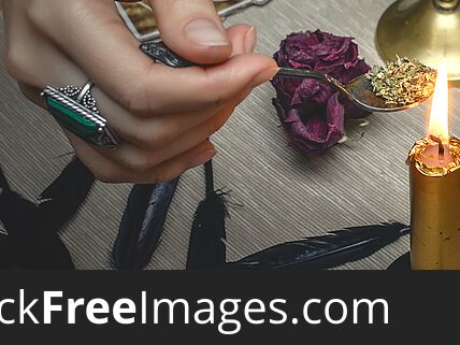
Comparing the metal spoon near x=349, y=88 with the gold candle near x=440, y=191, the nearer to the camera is the gold candle.
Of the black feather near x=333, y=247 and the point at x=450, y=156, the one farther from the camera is the black feather near x=333, y=247.
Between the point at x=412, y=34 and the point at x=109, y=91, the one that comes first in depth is the point at x=109, y=91.
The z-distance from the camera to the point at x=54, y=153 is 600 millimeters.
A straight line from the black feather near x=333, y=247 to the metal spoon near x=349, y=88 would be 68 millimeters long.
